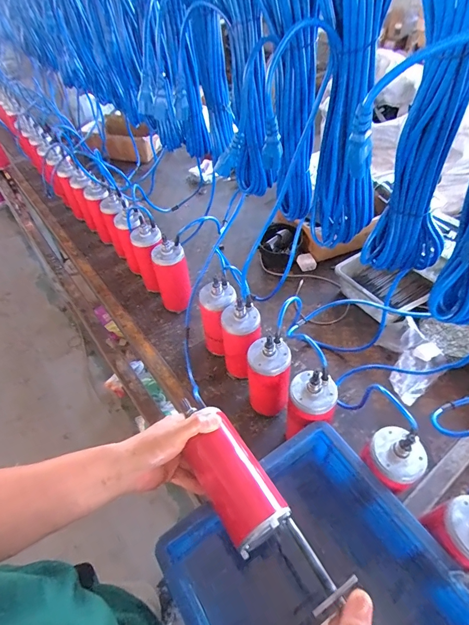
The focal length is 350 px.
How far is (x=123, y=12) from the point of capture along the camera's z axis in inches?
27.28

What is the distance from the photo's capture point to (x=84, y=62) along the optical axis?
0.953 metres

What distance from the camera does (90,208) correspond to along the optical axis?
101.9cm

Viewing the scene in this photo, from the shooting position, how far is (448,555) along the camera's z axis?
1.431 feet

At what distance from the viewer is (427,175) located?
39.7 centimetres

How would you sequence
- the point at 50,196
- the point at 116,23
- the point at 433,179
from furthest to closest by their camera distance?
the point at 50,196
the point at 116,23
the point at 433,179

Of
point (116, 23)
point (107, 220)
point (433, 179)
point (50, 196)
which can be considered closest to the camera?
point (433, 179)

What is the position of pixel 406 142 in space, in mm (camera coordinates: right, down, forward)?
(185, -183, 381)

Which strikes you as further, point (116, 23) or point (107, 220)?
point (107, 220)

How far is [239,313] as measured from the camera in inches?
25.51

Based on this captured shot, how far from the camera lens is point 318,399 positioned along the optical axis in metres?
0.545

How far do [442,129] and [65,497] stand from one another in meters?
0.572

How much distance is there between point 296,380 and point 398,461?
0.584 ft

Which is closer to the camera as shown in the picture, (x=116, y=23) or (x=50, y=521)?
(x=50, y=521)

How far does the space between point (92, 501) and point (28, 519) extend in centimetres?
6.6

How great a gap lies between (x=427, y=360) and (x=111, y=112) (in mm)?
1521

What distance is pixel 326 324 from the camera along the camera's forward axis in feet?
2.802

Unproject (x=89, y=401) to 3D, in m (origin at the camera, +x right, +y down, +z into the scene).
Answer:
(-0.658, 0.404, 1.606)

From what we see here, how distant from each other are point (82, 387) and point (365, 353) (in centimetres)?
136.4

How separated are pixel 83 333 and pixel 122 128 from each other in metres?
1.037

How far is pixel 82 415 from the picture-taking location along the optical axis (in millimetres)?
1596

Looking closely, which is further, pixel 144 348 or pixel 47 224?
pixel 47 224

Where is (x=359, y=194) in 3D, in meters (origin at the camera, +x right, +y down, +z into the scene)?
(0.181, -0.171, 0.509)
